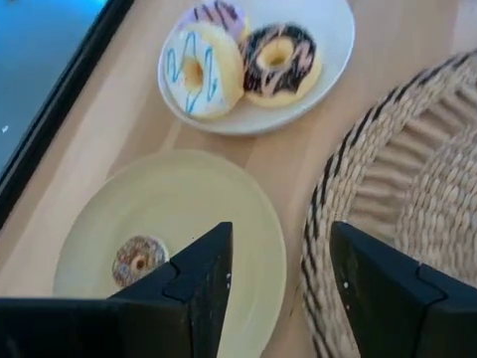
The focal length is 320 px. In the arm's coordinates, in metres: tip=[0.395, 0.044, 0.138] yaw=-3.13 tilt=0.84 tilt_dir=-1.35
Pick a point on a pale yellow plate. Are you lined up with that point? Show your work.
Pale yellow plate: pixel (172, 214)
Spot straight below the gripper: (303, 293)
Offset right in the image ≈ -0.106 m
Offset up in the image ≈ 0.069 m
Image right, in the arm's axes = (cos(yaw), sin(yaw)) = (cos(-3.13), sin(-3.13)) = (-1.000, -0.012)
Image up, in the arm's axes = (-sin(yaw), cos(yaw)) = (0.012, -1.000)
Move = offset right * image right + offset up * image up = -0.106 * (-1.000, -0.012) + 0.069 * (0.012, -1.000) = (0.107, -0.068) m
New position = tip + move = (0.395, 0.044) + (0.107, -0.068) = (0.502, -0.024) m
Length of the move = sqrt(0.107^2 + (-0.068)^2) = 0.127 m
Lined up (within 0.02 m)? 0.127 >= 0.02, so no
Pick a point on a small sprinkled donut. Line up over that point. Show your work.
Small sprinkled donut: pixel (139, 262)
Spot straight below the gripper: (303, 293)
Offset right in the image ≈ -0.126 m
Offset up in the image ≈ 0.026 m
Image right, in the arm's axes = (cos(yaw), sin(yaw)) = (cos(-3.13), sin(-3.13)) = (-1.000, -0.012)
Image up, in the arm's axes = (-sin(yaw), cos(yaw)) = (0.012, -1.000)
Move = offset right * image right + offset up * image up = -0.126 * (-1.000, -0.012) + 0.026 * (0.012, -1.000) = (0.126, -0.024) m
New position = tip + move = (0.395, 0.044) + (0.126, -0.024) = (0.521, 0.020) m
Length of the move = sqrt(0.126^2 + (-0.024)^2) = 0.128 m
Lined up to begin with (within 0.02 m)? 0.128 >= 0.02, so no
